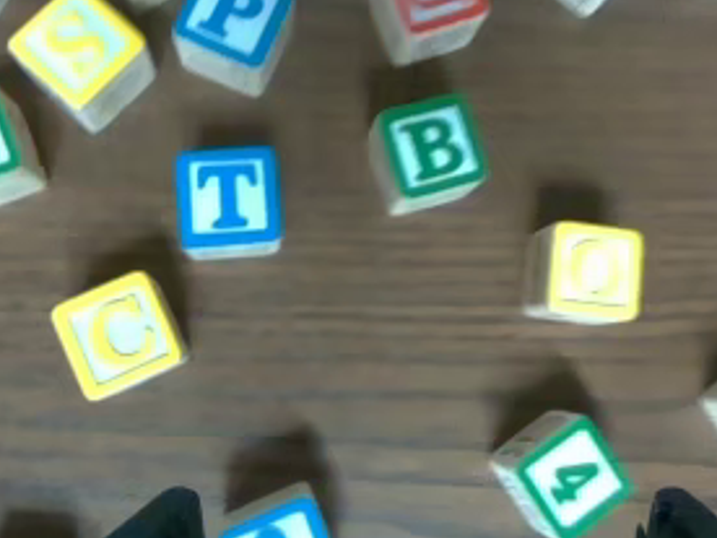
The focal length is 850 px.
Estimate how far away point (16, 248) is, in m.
0.274
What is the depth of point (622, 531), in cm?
29.6
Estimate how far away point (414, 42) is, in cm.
28.3
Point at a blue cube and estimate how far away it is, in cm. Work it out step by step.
Pixel: (229, 188)
Opposite edges: (225, 148), (233, 255)
Size in the image = √((233 - 225)² + (255 - 148)²) = 107 px
Real size ≈ 3.3 cm
Distance = focal length × real size / size in the image = 850 × 3.3 / 107 = 26.2 cm
